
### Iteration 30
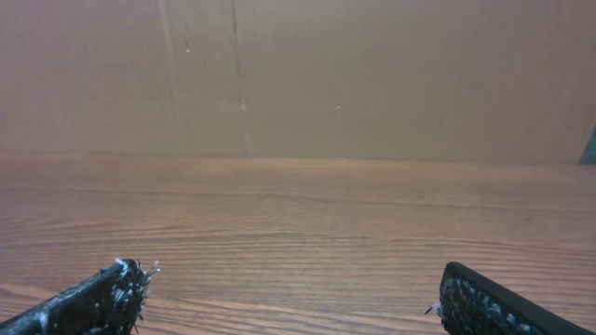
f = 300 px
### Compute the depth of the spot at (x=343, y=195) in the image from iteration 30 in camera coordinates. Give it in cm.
49.3cm

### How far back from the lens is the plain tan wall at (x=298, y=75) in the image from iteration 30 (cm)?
57.5cm


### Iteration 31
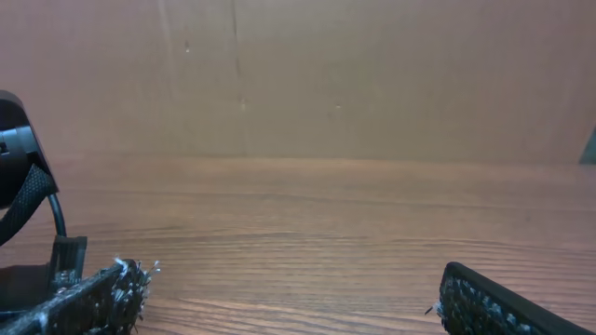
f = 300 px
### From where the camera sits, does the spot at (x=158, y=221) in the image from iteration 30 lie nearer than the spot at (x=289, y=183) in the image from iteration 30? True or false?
true

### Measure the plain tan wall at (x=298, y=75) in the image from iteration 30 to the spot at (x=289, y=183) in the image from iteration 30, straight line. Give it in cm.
20.7cm

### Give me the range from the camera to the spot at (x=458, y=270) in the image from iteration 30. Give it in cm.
8.6cm

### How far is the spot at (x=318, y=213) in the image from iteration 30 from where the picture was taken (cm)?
45.0cm

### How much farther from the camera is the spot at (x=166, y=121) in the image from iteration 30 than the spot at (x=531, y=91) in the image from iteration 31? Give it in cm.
10.2cm

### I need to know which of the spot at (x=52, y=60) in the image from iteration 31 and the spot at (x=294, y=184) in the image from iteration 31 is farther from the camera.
the spot at (x=52, y=60) in the image from iteration 31

